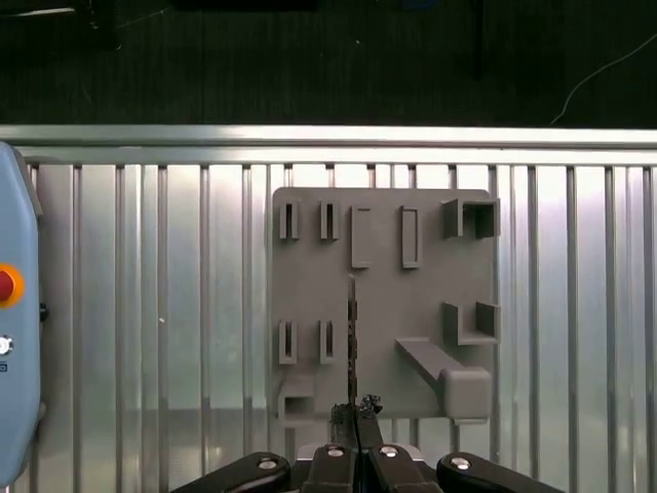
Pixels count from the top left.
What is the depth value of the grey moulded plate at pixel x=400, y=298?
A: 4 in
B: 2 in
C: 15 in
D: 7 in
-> C: 15 in
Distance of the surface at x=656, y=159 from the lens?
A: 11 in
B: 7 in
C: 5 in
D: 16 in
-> D: 16 in
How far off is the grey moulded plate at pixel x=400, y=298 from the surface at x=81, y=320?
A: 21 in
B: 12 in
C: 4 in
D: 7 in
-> B: 12 in
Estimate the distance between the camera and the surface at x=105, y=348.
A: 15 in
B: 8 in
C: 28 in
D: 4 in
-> A: 15 in
